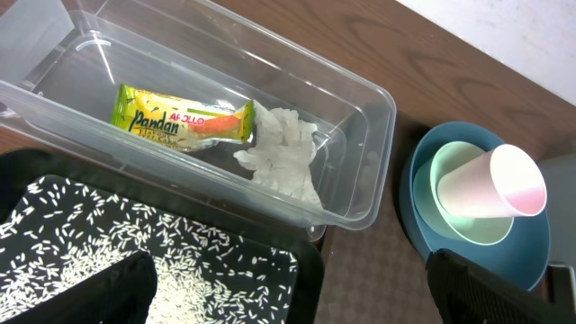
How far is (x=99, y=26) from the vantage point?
297 mm

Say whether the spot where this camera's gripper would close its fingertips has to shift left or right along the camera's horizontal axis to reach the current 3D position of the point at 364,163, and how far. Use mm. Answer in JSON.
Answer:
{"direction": "right", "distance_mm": 67}

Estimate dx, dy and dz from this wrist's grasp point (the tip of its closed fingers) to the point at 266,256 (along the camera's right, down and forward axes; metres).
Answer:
(-0.022, 0.058, 0.189)

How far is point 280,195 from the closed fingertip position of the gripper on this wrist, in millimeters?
111

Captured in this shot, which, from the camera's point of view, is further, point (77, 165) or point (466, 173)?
point (466, 173)

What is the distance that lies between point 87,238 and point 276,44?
0.23 metres

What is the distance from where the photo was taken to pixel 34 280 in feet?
0.74

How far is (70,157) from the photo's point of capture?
25.9 centimetres

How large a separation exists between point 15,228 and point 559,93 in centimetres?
80.4

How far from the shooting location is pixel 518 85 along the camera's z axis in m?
0.52

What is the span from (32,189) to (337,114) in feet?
0.94

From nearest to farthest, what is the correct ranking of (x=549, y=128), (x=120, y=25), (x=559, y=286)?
(x=120, y=25)
(x=559, y=286)
(x=549, y=128)

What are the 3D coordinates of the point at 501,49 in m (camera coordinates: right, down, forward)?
(0.367, -0.195, 0.502)

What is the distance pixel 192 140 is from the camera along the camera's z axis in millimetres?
281

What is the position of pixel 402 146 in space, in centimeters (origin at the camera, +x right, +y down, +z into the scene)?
(14.8, -2.1, 38.4)

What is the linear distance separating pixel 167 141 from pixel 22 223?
129 mm

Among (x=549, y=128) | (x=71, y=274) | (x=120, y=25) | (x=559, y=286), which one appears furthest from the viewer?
(x=549, y=128)

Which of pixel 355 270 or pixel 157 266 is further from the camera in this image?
pixel 355 270

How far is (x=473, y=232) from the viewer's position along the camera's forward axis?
1.114 feet

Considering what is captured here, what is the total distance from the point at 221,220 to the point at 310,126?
0.14m

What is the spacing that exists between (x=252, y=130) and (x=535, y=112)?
1.689ft

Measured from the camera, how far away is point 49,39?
264 mm

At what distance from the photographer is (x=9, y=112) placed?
256 mm

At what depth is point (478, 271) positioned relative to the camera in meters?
0.07

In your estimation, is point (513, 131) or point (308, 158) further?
point (513, 131)

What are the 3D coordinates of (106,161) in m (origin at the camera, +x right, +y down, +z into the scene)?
(-0.169, -0.001, 0.266)

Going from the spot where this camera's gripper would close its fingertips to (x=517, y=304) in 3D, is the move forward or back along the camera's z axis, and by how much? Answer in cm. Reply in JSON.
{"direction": "back", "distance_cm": 3.5}
